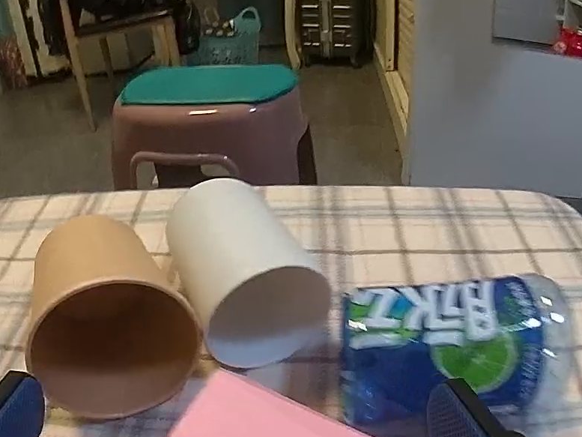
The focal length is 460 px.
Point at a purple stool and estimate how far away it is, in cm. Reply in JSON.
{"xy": [207, 124], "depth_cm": 68.6}
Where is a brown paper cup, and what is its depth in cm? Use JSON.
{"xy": [111, 318], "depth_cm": 28.5}
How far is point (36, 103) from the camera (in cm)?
229.0
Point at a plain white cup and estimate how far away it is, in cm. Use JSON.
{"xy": [244, 288], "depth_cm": 21.7}
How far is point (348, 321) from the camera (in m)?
0.190
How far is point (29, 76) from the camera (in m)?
2.563
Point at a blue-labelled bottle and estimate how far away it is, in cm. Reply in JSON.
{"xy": [448, 342], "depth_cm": 17.3}
